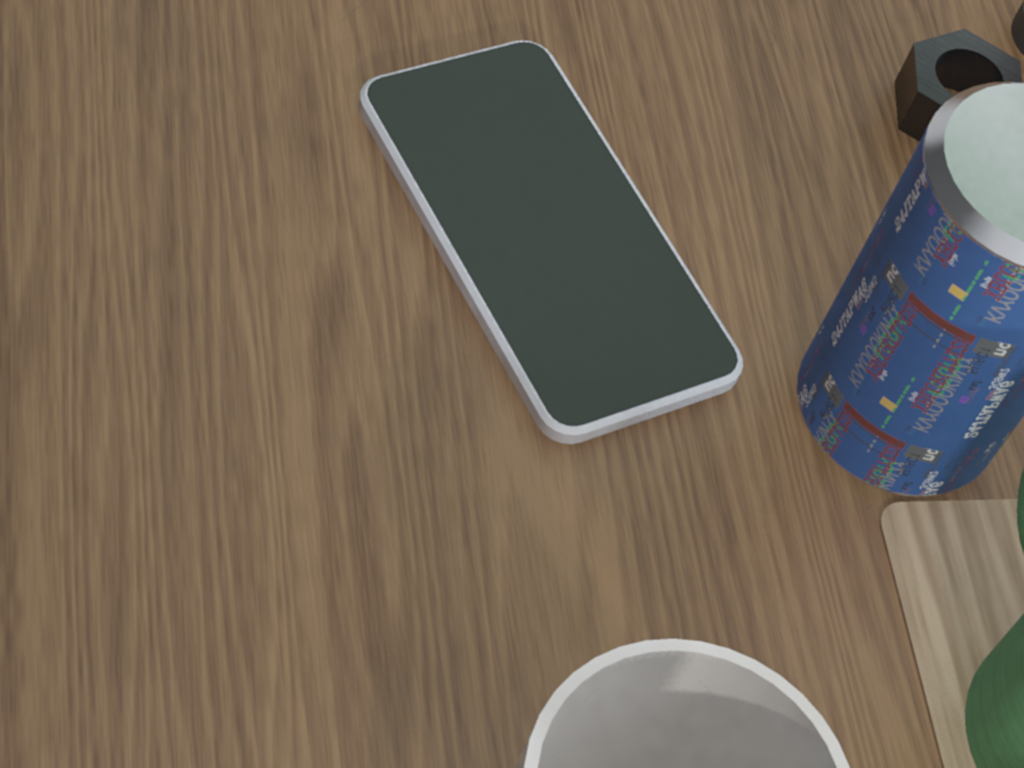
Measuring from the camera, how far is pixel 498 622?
579 mm

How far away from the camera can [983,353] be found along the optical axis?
562mm

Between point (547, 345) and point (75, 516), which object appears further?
point (547, 345)

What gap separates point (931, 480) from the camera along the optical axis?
0.617 metres

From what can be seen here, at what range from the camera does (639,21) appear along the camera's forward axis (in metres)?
0.719

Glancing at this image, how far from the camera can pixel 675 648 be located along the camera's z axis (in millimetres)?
493

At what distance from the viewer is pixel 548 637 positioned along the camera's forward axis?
22.82 inches

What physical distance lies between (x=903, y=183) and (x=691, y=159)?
13.7cm

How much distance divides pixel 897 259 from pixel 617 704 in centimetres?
14.7

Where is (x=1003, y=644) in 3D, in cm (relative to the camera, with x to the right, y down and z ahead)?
(13.7, 7.3, 57.5)

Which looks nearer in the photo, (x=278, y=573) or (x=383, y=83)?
(x=278, y=573)

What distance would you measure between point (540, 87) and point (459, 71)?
0.027 m

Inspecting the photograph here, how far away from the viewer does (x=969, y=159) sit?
1.779ft

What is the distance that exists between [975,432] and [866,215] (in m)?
0.118

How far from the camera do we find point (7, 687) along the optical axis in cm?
54.2

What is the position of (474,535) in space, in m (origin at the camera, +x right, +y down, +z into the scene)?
(-0.011, 0.044, 0.593)

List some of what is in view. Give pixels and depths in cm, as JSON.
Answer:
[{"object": "can", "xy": [931, 312], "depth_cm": 55.9}]
